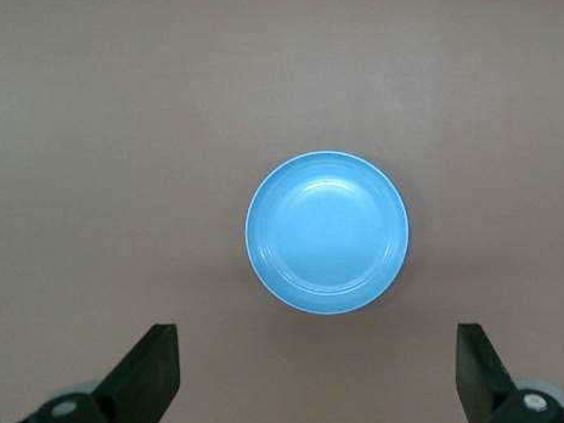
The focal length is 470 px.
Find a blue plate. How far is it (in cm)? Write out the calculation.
Location: (327, 233)
Opposite edges: (246, 232), (407, 232)
Span in the image = 407 − 246 = 161 px
Physical span ≈ 19.7 cm
Depth = focal length × physical span ÷ span in the image = 470 × 19.7 ÷ 161 = 57.5 cm
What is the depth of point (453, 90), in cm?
59.5
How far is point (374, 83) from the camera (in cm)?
59.6
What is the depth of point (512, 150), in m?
0.593
